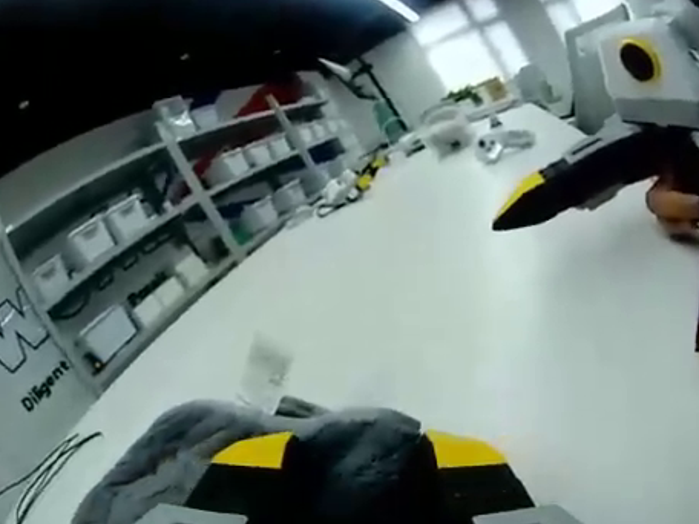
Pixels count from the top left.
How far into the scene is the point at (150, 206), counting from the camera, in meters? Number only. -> 2.515
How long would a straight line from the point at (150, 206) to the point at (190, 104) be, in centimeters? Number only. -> 147.9
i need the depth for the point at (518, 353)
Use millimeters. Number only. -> 160
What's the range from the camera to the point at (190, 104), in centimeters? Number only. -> 315.7
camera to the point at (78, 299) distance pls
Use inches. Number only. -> 72.2
